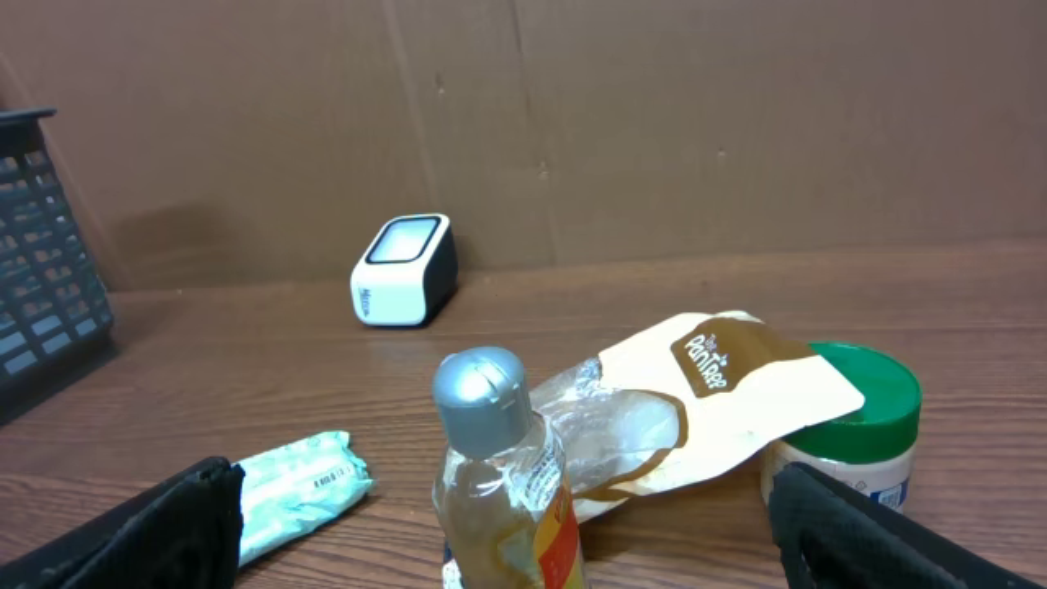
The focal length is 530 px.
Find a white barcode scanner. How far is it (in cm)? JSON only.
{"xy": [404, 272], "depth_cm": 54.9}
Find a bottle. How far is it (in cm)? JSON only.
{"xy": [499, 490], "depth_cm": 17.6}
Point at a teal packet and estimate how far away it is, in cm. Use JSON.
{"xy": [306, 480], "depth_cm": 34.7}
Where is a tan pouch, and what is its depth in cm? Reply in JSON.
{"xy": [696, 391], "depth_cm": 28.8}
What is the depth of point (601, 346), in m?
0.471
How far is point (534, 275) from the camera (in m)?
0.635
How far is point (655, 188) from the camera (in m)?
0.582
